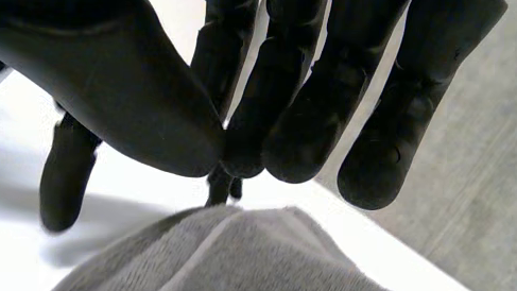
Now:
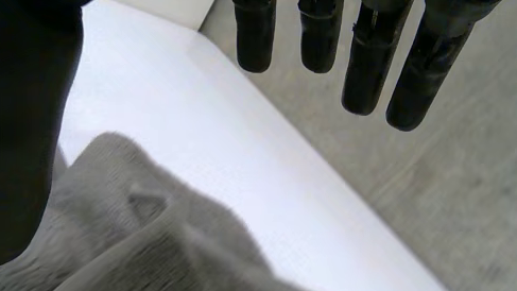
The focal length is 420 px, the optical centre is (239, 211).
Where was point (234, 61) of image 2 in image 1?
hidden
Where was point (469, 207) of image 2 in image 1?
out of view
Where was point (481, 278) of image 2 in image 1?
out of view
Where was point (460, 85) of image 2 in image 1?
[499, 121]
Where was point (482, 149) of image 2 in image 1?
out of view
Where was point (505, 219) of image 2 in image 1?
out of view
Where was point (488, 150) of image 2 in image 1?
out of view
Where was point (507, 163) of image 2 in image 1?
out of view
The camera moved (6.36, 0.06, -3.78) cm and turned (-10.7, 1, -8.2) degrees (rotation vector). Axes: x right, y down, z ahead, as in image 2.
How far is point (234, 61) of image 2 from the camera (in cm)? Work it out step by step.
Same point in image 1: hidden, so can't triangulate
Depth by eye ≈ 90.7 cm
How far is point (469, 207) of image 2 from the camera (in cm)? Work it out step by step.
Same point in image 1: out of view, so can't triangulate
Depth by eye ≈ 63.9 cm
